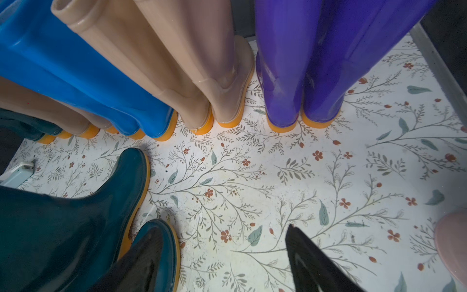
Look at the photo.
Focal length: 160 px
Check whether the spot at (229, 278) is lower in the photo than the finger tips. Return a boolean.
true
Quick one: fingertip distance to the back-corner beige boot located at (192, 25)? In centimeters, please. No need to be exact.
19 centimeters
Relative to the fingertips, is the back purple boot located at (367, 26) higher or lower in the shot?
higher
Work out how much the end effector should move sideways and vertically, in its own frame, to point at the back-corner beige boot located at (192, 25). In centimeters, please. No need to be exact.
4 centimeters to the left, then 11 centimeters up
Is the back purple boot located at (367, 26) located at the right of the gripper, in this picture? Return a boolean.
true
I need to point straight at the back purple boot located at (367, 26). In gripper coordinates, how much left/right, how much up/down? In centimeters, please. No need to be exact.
12 centimeters to the right, then 11 centimeters up
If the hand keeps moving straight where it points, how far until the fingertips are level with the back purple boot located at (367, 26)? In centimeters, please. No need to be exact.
10 centimeters
